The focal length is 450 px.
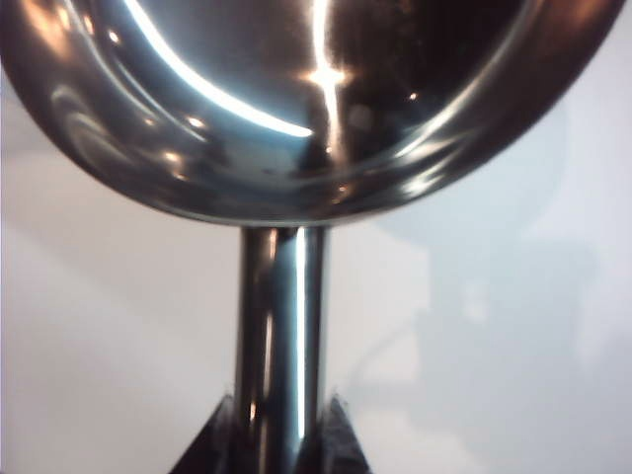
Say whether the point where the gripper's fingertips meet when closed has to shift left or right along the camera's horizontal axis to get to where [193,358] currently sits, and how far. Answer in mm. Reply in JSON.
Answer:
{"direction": "left", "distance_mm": 76}

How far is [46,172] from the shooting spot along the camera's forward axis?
10.88 inches

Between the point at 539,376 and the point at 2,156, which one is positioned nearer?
the point at 2,156

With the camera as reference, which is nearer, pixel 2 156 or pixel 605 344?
pixel 2 156

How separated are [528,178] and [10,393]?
0.366 meters

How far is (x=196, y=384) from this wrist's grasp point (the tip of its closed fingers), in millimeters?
225

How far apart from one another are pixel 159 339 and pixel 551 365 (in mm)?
265

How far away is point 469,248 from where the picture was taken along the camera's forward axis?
296 mm

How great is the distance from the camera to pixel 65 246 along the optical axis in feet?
0.930

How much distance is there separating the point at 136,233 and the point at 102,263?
2.9 cm

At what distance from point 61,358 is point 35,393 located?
0.030 meters

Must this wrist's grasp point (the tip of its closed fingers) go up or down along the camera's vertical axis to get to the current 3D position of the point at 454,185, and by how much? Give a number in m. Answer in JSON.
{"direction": "up", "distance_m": 0.070}

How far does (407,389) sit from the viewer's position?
0.306 m

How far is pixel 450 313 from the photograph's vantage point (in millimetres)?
301

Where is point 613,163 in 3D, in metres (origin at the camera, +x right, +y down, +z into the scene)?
(0.189, -0.047, 0.292)

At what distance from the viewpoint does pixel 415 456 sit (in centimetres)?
31.2

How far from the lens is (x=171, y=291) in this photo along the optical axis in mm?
290

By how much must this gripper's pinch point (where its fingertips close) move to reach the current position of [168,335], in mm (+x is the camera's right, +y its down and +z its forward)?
(-91, 28, 198)

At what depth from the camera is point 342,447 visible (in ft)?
0.268

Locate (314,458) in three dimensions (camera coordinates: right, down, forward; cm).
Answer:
(-0.1, 4.3, 8.8)

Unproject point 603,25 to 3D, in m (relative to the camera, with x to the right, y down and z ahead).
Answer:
(0.176, -0.131, 0.280)

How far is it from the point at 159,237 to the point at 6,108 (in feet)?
0.384

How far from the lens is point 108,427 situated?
300 millimetres

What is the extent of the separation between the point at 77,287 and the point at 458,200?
25.0 cm
